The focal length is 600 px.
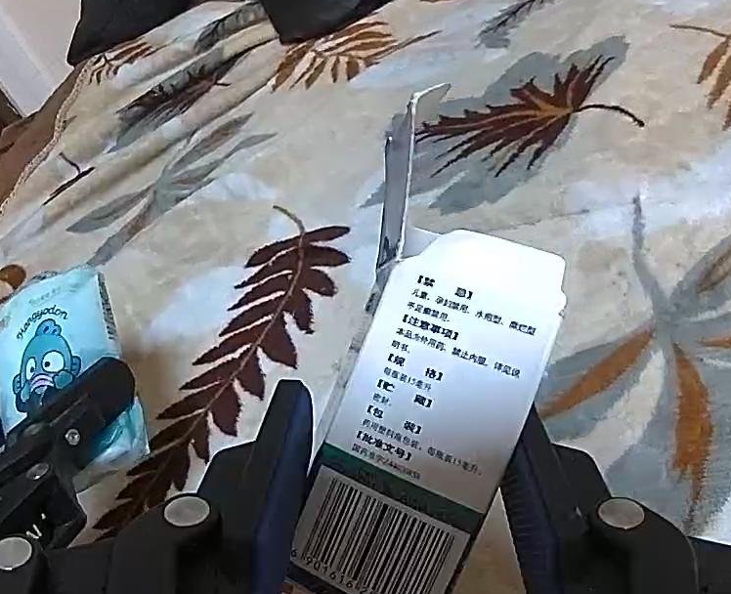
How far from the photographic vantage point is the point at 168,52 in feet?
1.83

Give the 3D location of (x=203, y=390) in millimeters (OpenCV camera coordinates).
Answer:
(-76, 45, 274)

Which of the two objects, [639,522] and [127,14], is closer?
[639,522]

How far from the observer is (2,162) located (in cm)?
62.6

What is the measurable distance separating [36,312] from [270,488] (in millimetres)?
145

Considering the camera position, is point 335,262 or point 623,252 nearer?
point 623,252

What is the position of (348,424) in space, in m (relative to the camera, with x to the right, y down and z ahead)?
(-0.003, 0.024, 0.110)

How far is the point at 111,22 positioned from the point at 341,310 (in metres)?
0.55

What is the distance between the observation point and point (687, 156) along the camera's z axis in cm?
24.0

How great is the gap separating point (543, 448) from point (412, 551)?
0.03m

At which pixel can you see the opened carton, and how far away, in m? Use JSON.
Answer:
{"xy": [423, 428], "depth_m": 0.105}

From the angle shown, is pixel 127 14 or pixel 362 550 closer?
pixel 362 550

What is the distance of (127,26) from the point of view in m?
0.60

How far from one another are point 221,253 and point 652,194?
0.741ft

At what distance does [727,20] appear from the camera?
294 mm

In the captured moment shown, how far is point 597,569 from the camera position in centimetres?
7.3

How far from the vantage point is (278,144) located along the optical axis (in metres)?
0.38

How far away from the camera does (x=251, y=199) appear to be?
350 millimetres
